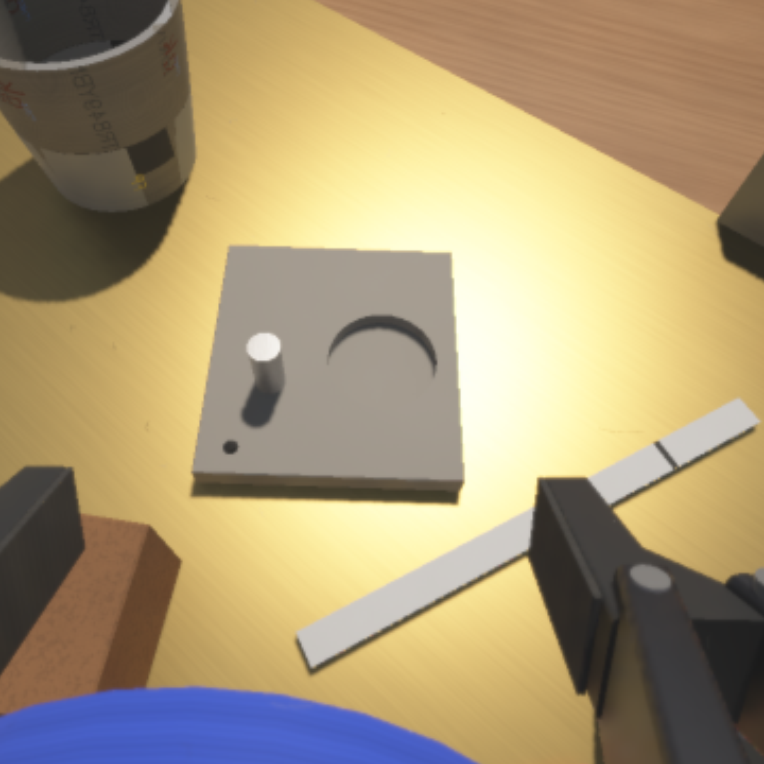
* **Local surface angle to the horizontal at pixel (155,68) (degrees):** 84 degrees
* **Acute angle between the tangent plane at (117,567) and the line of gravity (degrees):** 90 degrees
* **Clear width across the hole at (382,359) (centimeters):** 4cm
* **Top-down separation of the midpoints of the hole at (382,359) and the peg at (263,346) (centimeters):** 4cm
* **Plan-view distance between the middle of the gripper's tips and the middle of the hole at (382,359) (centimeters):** 10cm
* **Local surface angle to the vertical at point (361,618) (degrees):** 90 degrees
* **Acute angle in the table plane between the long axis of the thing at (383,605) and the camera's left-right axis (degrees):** 28 degrees
